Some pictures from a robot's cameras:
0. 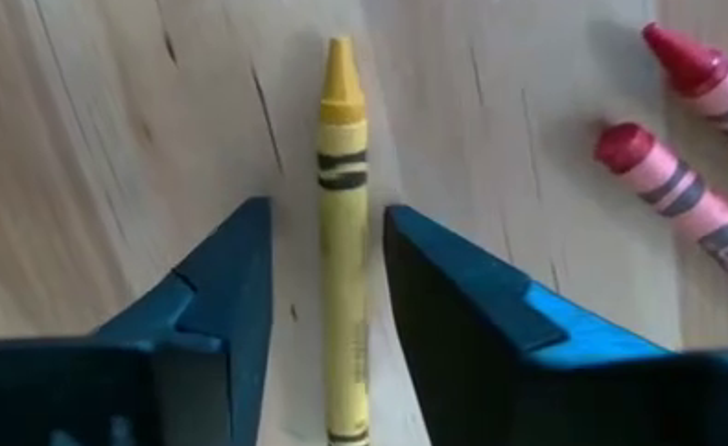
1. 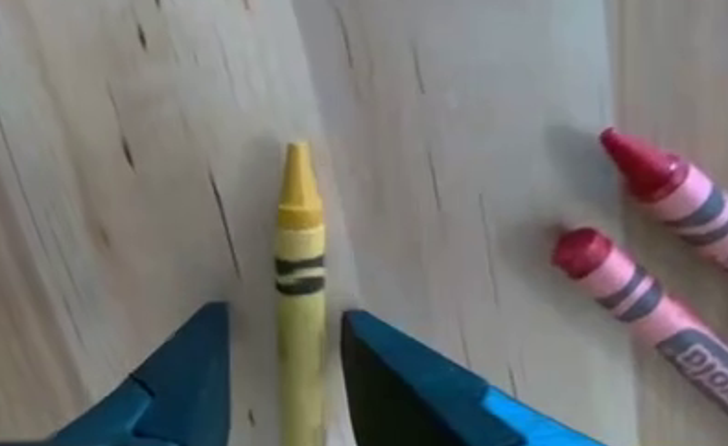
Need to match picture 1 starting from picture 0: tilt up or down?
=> Up.
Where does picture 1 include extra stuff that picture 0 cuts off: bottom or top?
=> Top.
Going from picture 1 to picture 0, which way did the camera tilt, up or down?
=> Down.
